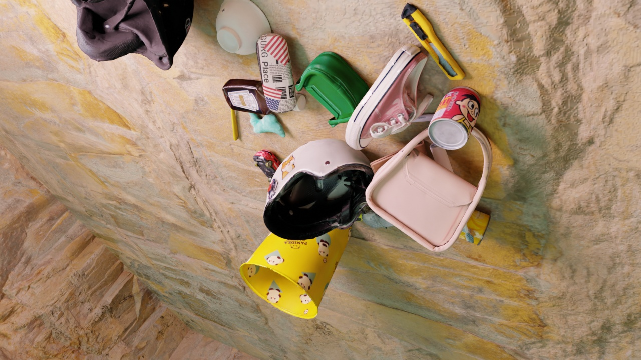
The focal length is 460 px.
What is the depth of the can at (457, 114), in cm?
76.4
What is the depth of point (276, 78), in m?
0.88
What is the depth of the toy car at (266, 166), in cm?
119.6
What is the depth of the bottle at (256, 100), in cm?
100.7
